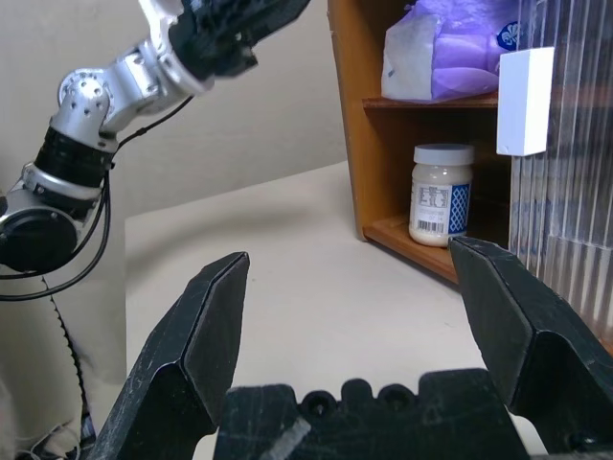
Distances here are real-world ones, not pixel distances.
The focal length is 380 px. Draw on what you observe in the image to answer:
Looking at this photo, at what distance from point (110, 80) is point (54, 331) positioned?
2.735 feet

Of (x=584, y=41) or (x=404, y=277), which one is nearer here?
(x=584, y=41)

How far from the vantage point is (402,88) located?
0.325 m

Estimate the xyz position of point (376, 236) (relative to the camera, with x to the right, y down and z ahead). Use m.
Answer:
(0.084, 0.007, 0.422)

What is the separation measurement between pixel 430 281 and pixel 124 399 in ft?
1.071

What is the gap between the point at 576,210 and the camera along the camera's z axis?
0.223 m

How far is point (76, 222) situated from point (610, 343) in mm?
416

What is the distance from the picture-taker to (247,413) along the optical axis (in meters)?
0.061

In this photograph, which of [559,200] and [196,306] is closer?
[196,306]

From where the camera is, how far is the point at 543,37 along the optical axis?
21.7 centimetres

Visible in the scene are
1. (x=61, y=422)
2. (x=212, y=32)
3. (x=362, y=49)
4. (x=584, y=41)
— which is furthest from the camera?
(x=61, y=422)

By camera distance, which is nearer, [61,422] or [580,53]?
[580,53]

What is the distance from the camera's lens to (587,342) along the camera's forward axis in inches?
2.48

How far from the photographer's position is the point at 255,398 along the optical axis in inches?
2.45

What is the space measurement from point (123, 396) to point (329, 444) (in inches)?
1.36

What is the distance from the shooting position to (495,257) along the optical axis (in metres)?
0.087

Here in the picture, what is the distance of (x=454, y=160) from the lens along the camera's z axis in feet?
1.134

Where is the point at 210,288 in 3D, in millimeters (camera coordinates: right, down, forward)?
(-20, 13, 83)

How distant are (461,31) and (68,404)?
1.180m

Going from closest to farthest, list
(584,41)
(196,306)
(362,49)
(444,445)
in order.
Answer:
(444,445) < (196,306) < (584,41) < (362,49)

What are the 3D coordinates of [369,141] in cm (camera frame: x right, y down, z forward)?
(7.5, -10.0, 42.2)

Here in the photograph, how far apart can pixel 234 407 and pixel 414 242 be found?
34.0 centimetres

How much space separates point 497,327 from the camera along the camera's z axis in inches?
3.07
